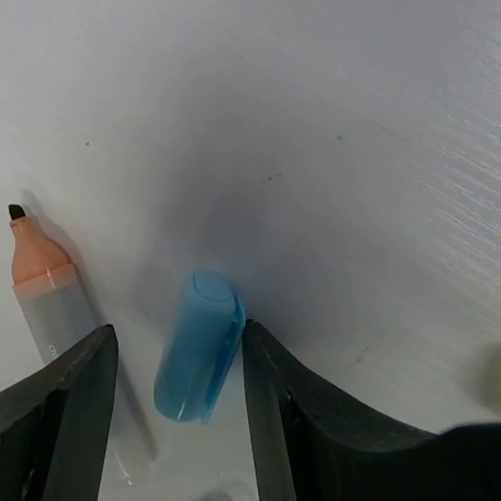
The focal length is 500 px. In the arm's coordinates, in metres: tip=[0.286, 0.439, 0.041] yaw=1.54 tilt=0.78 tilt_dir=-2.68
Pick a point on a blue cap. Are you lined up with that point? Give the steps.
Blue cap: pixel (201, 347)
Where the gripper would land if it went straight down: (179, 334)
Error right in the image ≈ 0.009 m
Error up in the image ≈ -0.002 m
Image right, in the arm's axes = (cos(yaw), sin(yaw)) = (cos(1.54), sin(1.54)) = (0.031, 1.000)
Image up, in the arm's axes = (-sin(yaw), cos(yaw)) = (-1.000, 0.031)
Move = error right * image right + error up * image up = 0.009 * (0.031, 1.000) + (-0.002) * (-1.000, 0.031) = (0.002, 0.009) m
Goal = tip + move = (0.286, 0.439) + (0.002, 0.009) = (0.288, 0.448) m
Distance to move = sqrt(0.002^2 + 0.009^2) = 0.009 m
Lined up (within 0.02 m)? 0.009 < 0.02, so yes
